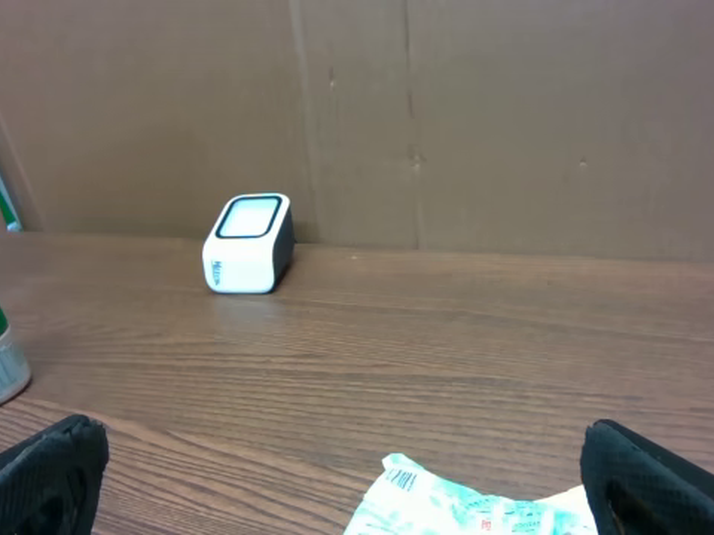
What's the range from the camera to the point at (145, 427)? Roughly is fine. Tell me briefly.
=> From the lens, the point at (145, 427) is about 38 cm away.
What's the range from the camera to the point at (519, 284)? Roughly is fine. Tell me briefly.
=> From the lens, the point at (519, 284) is about 54 cm away.
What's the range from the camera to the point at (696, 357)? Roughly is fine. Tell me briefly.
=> From the lens, the point at (696, 357) is about 40 cm away.
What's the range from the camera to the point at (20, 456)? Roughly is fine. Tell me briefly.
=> From the lens, the point at (20, 456) is about 7 cm away.
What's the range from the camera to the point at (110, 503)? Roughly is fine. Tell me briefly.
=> From the lens, the point at (110, 503) is about 32 cm away.
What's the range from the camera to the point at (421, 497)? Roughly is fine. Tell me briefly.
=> From the lens, the point at (421, 497) is about 27 cm away.
